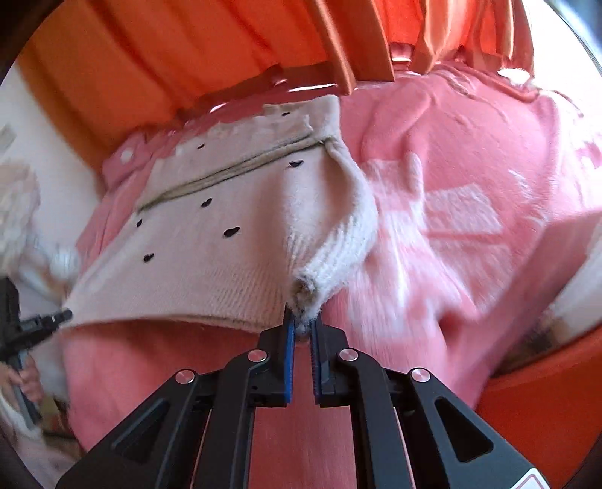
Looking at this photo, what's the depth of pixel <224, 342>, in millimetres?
Maybe 215 millimetres.
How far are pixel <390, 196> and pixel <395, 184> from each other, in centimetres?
Looks like 2.9 centimetres.
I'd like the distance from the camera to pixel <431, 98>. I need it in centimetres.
Depth: 37.8 centimetres.
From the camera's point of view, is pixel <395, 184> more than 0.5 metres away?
no
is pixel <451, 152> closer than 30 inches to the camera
yes
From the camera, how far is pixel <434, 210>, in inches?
Roughly 9.6 inches.
